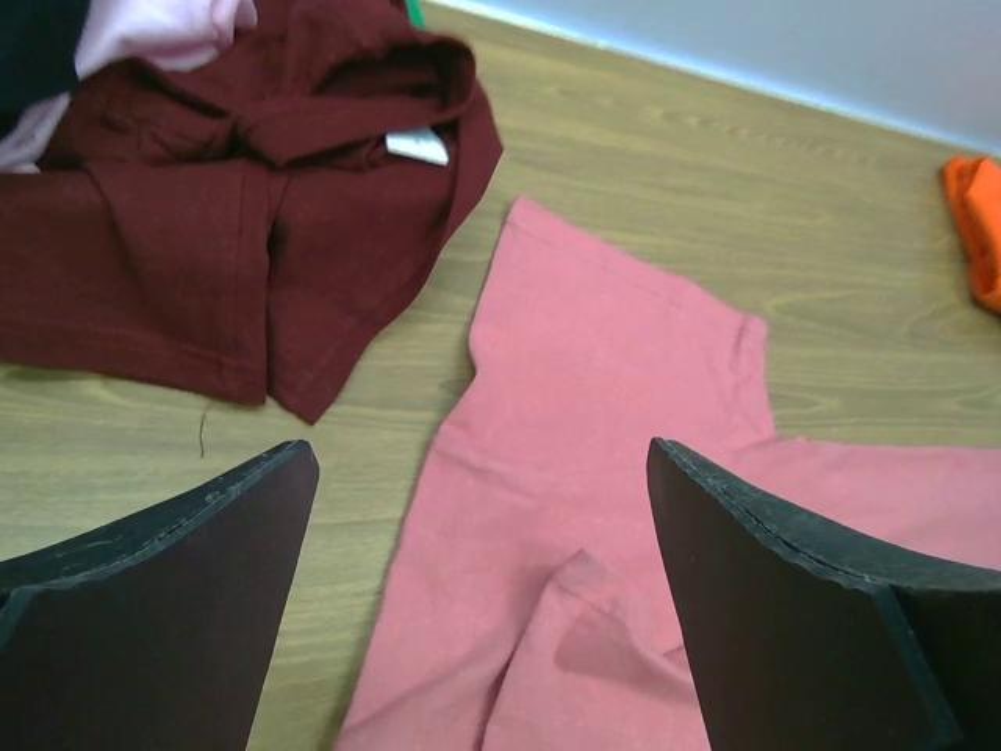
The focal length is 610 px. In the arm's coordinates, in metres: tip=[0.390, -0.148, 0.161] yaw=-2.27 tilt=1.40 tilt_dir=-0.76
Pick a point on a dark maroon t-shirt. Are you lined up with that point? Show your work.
Dark maroon t-shirt: pixel (188, 235)
Spot straight below the gripper: (382, 569)
Error right in the picture ≈ -0.096 m
Error up in the picture ≈ 0.106 m
Picture right, in the arm's axes = (cos(yaw), sin(yaw)) = (cos(-2.27), sin(-2.27)) = (-0.644, -0.765)
Picture up, in the arm's axes = (-sin(yaw), cos(yaw)) = (0.765, -0.644)
Move = error right * picture right + error up * picture up = -0.096 * (-0.644, -0.765) + 0.106 * (0.765, -0.644) = (0.143, 0.005) m
Goal = tip + move = (0.390, -0.148) + (0.143, 0.005) = (0.533, -0.143) m
Distance to move = sqrt(0.143^2 + 0.005^2) = 0.143 m
Lined up (within 0.02 m)? 0.143 >= 0.02, so no
